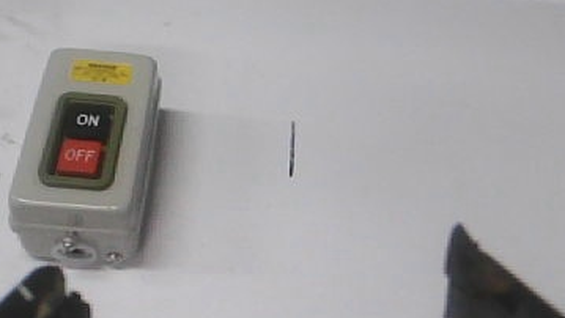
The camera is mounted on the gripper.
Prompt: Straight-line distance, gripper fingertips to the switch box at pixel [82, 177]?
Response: 24.0 centimeters.

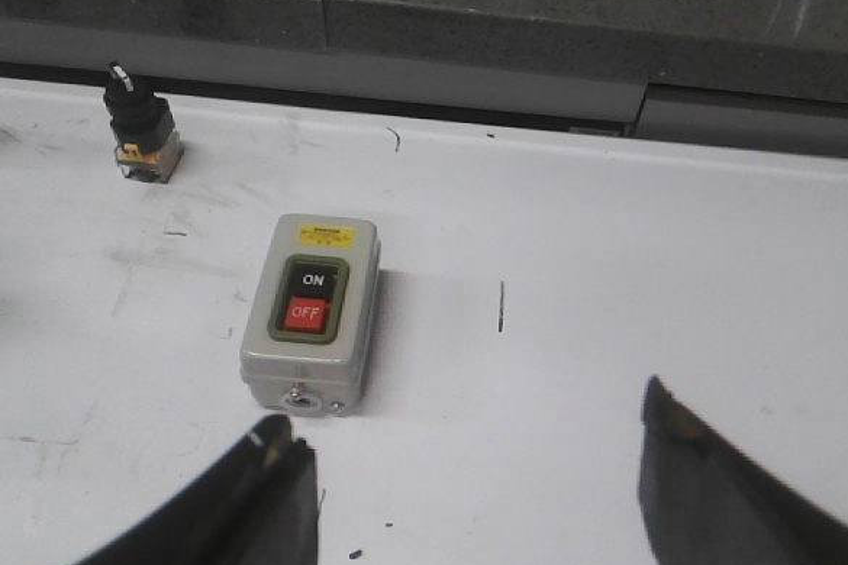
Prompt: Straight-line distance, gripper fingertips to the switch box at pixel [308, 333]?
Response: 23.9 centimeters.

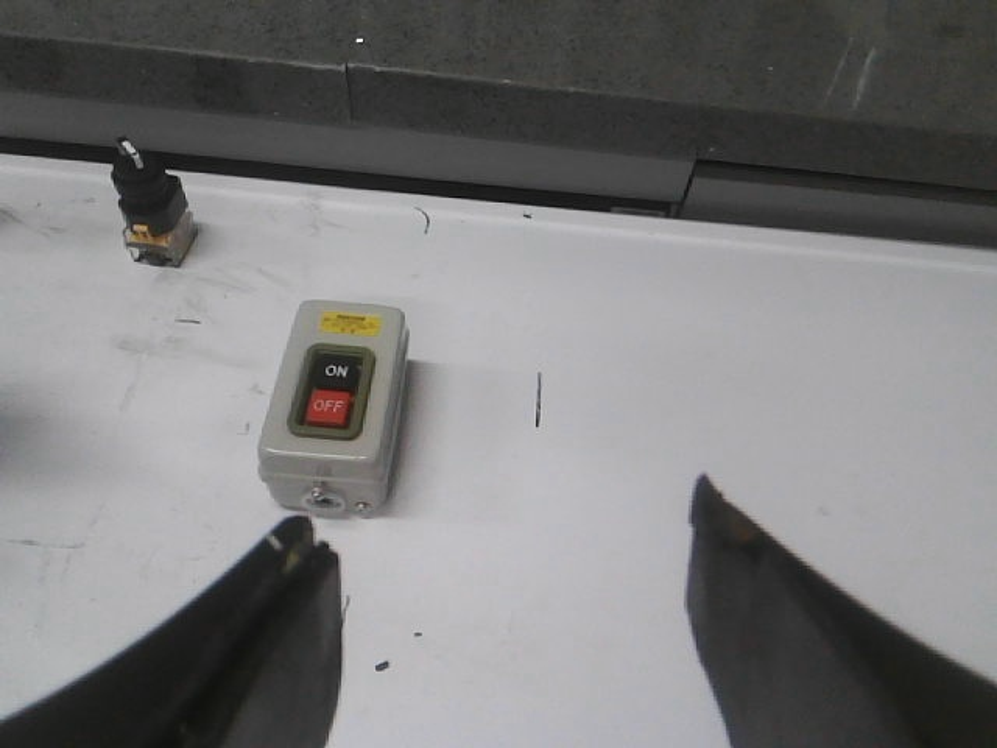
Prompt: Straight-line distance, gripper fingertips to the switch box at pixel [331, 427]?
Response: 24.1 centimeters.

